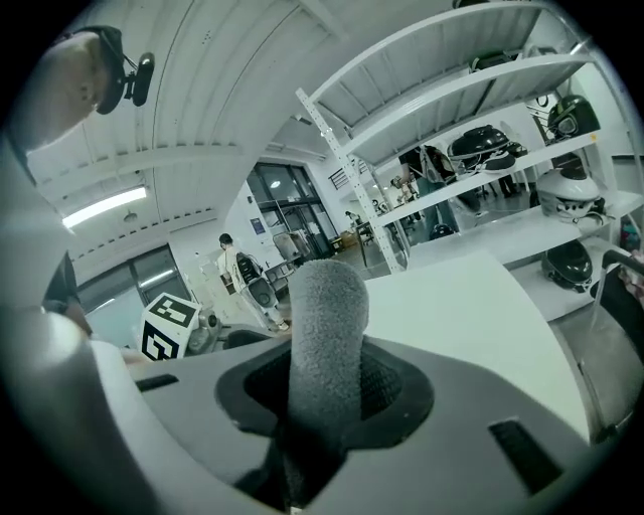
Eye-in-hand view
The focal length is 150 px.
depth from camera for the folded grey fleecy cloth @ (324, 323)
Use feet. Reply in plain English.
Looks like 0.2 feet.
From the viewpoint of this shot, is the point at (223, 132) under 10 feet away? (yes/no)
Yes
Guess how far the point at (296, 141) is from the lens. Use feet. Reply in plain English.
About 16.5 feet from the camera.
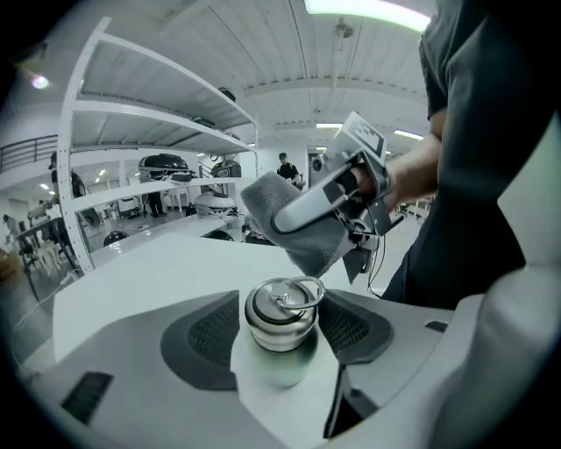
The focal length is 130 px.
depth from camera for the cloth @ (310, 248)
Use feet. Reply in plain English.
Looks like 0.4 feet.
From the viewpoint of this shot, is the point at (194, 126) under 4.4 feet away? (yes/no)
Yes
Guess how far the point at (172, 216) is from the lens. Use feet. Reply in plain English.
About 10.1 feet from the camera.
